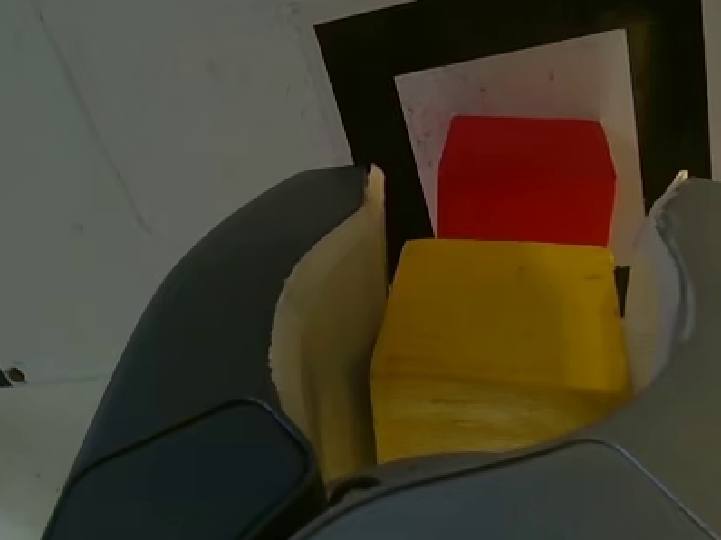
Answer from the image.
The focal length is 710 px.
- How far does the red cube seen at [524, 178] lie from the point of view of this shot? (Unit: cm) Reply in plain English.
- The distance between the lens and the red cube seen at [524, 178] is 16.0 cm.
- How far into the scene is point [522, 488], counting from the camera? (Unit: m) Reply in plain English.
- From where the picture was taken, point [522, 488] is about 0.066 m away.
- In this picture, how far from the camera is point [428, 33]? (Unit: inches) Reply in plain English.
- In this image, the depth of point [428, 33] is roughly 7.3 in.
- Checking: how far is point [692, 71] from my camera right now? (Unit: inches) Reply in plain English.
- Measured from the camera, point [692, 71] is 6.9 in away.
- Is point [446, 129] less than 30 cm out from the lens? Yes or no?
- Yes
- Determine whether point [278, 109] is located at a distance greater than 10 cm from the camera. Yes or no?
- Yes
